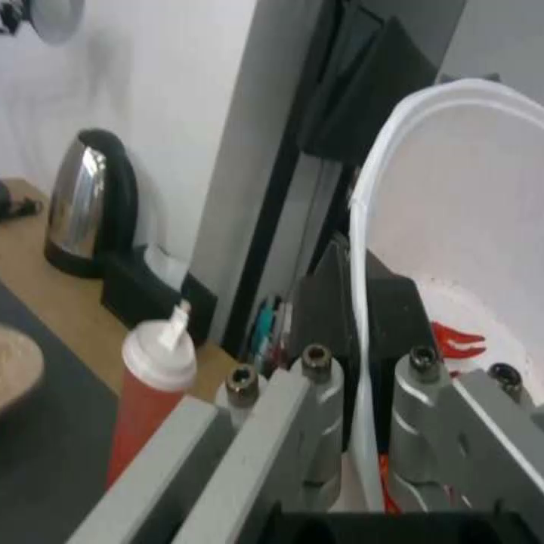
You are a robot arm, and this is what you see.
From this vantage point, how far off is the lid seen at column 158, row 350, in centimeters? Roughly 45.2 cm from the viewpoint.
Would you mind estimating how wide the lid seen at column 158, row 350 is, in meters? I'd put it at 0.084 m.
